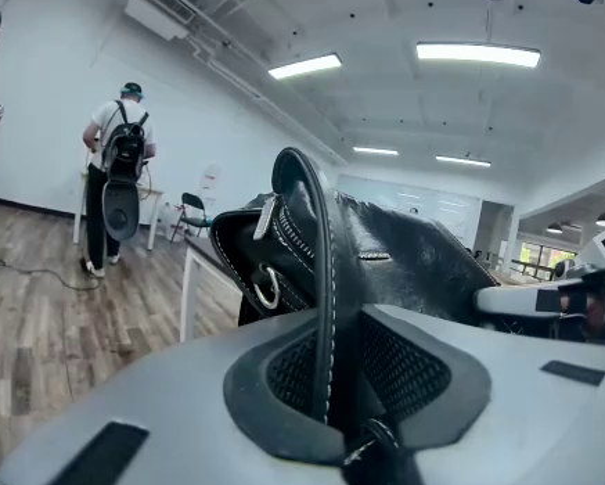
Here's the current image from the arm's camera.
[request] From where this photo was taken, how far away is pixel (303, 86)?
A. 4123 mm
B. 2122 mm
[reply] A.
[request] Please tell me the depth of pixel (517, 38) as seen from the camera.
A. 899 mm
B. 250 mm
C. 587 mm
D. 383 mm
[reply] A.
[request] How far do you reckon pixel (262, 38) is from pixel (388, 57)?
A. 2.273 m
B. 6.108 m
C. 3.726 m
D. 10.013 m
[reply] A.
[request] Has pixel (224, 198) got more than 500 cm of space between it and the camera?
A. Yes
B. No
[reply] B.
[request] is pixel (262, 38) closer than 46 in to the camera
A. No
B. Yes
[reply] A.
